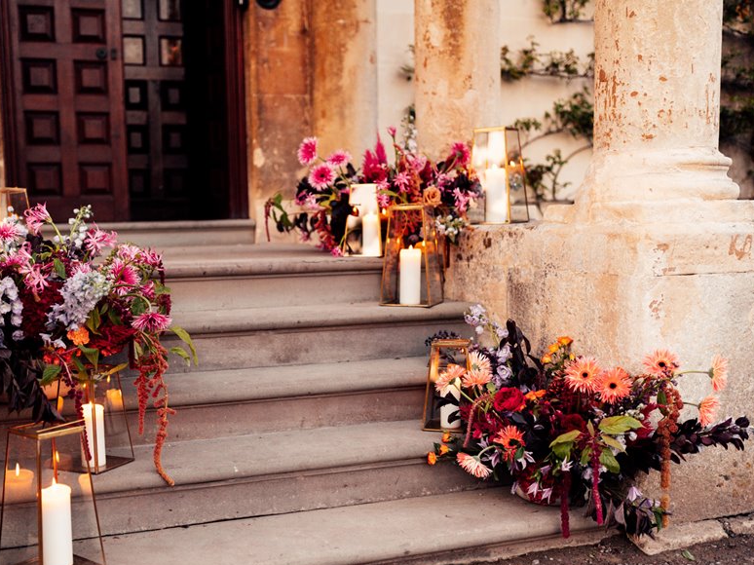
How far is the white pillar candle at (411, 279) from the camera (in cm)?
375.0
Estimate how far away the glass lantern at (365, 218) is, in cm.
424.2
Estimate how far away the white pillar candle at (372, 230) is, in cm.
423.8
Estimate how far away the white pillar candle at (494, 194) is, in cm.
390.8
